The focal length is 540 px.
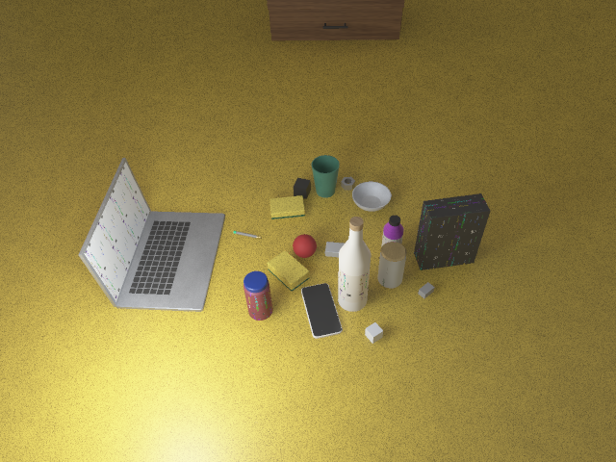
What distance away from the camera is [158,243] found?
1552mm

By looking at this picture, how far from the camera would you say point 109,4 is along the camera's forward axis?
2616 mm

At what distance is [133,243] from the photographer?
4.979 feet

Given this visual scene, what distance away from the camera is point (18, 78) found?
2193mm

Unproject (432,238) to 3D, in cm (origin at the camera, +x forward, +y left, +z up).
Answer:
(137.8, -31.9, -1.8)

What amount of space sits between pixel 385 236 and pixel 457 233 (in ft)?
0.63

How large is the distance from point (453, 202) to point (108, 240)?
88.4cm

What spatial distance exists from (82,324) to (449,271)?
97.9 centimetres

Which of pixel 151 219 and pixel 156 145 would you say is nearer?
pixel 151 219

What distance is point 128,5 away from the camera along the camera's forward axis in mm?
2603

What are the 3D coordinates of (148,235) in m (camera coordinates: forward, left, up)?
(1.576, 0.466, -0.013)

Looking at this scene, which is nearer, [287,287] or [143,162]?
[287,287]

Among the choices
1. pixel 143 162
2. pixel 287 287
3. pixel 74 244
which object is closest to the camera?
pixel 287 287

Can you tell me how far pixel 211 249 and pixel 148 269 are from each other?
0.18m

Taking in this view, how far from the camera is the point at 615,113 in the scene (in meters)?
1.92

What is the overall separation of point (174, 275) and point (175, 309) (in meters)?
0.11

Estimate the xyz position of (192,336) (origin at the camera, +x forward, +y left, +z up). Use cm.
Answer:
(135.7, 29.0, -26.6)

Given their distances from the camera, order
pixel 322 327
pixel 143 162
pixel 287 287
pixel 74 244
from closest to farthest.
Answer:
pixel 322 327 < pixel 287 287 < pixel 74 244 < pixel 143 162

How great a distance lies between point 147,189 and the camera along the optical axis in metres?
1.73

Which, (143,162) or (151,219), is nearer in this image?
(151,219)

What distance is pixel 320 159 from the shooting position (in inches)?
64.69

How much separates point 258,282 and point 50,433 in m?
0.57

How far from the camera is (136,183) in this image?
5.081 feet
